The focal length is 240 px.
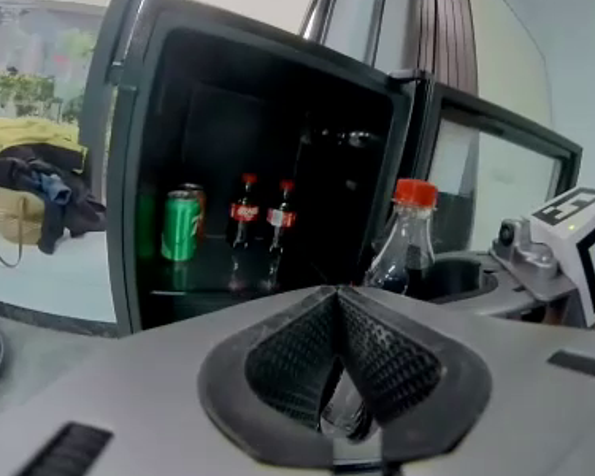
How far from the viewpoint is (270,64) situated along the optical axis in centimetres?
25.1

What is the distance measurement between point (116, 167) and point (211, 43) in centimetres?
17.3

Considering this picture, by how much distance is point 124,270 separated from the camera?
0.890 ft

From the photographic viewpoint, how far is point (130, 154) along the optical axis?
221mm

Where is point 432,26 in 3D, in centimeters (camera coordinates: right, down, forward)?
(45.0, -70.3, 52.1)

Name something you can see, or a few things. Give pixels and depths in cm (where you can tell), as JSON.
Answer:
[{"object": "bottle", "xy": [405, 243]}, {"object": "open fridge", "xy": [237, 140], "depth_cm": 50.6}]

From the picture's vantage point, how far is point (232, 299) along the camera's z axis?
38.4 centimetres

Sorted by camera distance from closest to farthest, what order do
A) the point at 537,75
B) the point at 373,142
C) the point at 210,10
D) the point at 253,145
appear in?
the point at 210,10 < the point at 373,142 < the point at 253,145 < the point at 537,75

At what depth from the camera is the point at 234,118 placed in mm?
485

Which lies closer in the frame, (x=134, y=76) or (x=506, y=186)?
(x=134, y=76)

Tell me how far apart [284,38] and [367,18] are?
807 millimetres

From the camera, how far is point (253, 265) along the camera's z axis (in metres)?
0.484

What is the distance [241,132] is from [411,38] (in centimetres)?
74.6

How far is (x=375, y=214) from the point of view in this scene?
1.177 ft

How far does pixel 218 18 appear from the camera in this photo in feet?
0.598

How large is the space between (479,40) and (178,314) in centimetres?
98.1

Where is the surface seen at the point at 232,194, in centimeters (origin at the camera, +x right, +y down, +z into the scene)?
(-15.1, -9.6, 54.5)

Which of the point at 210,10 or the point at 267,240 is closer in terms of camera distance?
the point at 210,10
